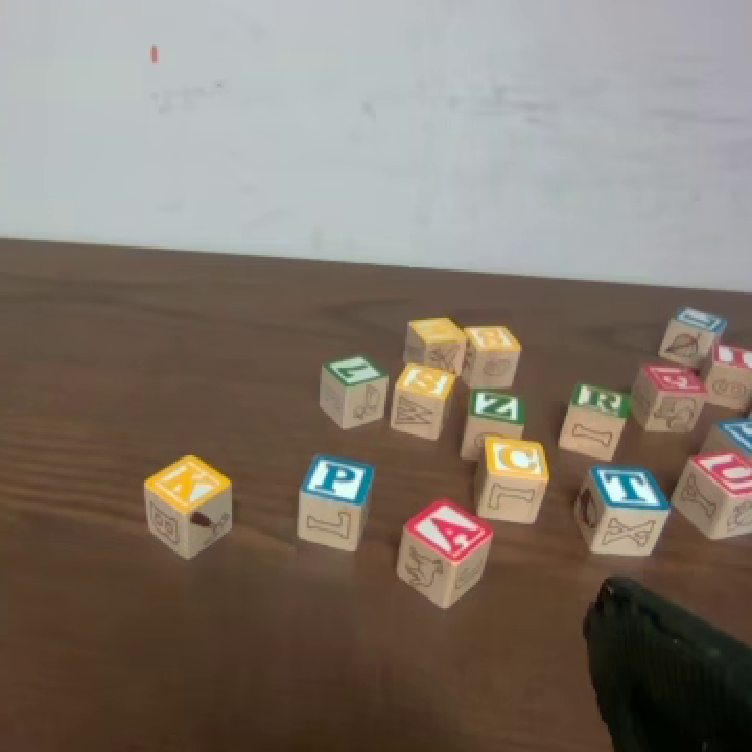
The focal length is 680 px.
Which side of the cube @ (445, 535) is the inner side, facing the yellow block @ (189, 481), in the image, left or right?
left
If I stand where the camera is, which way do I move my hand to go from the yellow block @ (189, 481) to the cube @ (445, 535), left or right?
right
